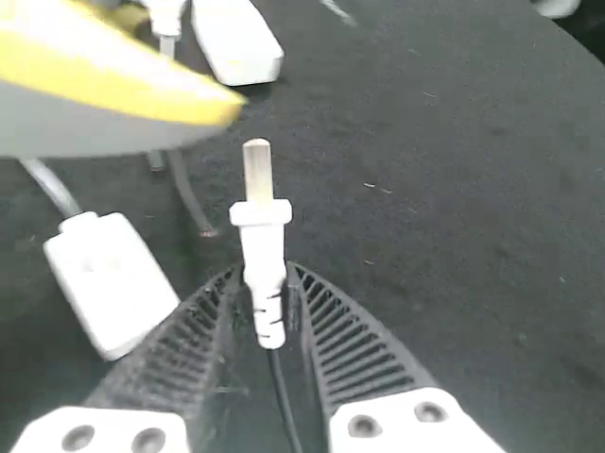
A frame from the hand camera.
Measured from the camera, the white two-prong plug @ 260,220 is 11 centimetres away.
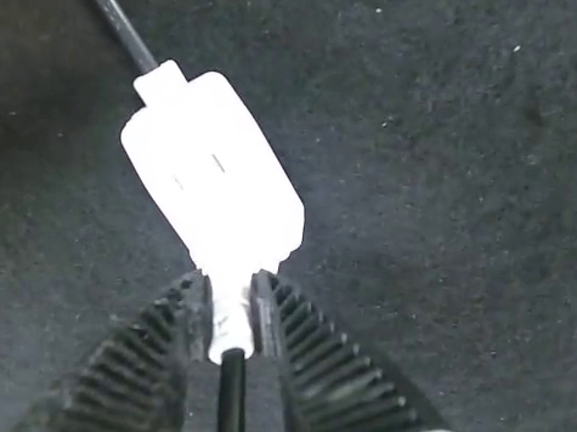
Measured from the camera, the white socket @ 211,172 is 14 centimetres away.
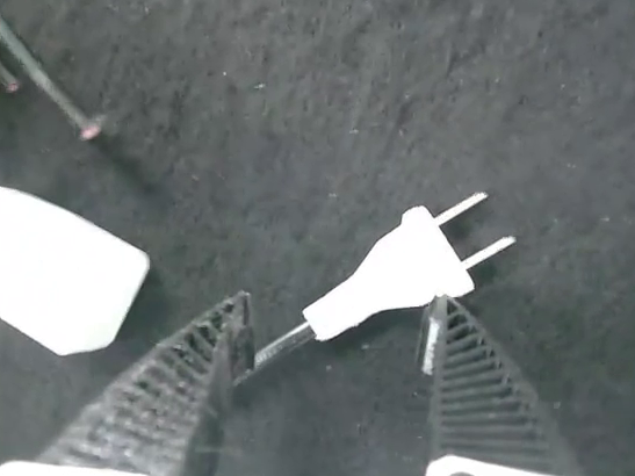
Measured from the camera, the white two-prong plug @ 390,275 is 13 centimetres away.
